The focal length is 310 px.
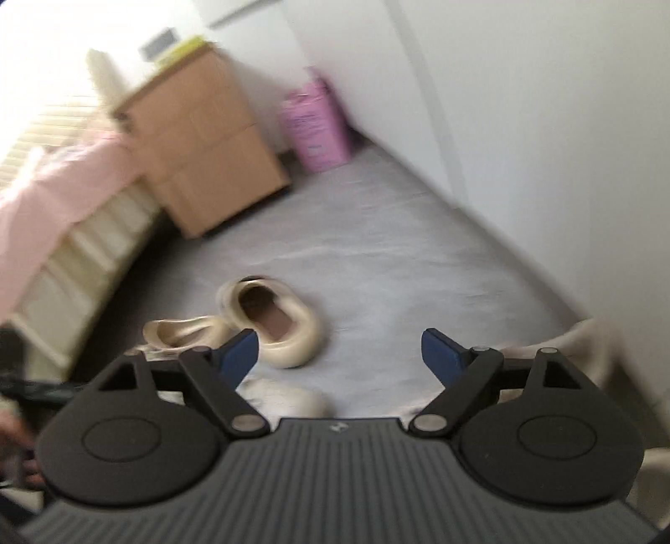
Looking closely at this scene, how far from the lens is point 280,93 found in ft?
4.030

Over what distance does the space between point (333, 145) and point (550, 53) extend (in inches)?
38.93

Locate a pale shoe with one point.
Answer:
(289, 397)

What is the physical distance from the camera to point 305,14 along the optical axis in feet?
2.273

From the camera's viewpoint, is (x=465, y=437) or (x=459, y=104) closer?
(x=465, y=437)

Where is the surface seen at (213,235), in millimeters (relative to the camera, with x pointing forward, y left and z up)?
(1041, 441, 84)

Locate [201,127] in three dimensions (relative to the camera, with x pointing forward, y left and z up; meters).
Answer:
(0.875, 0.444, 0.427)

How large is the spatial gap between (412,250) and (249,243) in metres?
0.499

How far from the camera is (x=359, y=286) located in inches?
20.14

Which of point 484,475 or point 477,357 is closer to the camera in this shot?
point 484,475

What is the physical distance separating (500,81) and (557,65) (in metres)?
0.077

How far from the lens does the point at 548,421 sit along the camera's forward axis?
48 mm

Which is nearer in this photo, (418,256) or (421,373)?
(421,373)

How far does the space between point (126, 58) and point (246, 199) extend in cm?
101.3

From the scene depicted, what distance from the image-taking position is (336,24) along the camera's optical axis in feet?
1.700

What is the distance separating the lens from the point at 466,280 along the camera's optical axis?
41.9 cm

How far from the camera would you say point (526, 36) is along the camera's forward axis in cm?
14.6

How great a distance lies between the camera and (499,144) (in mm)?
270
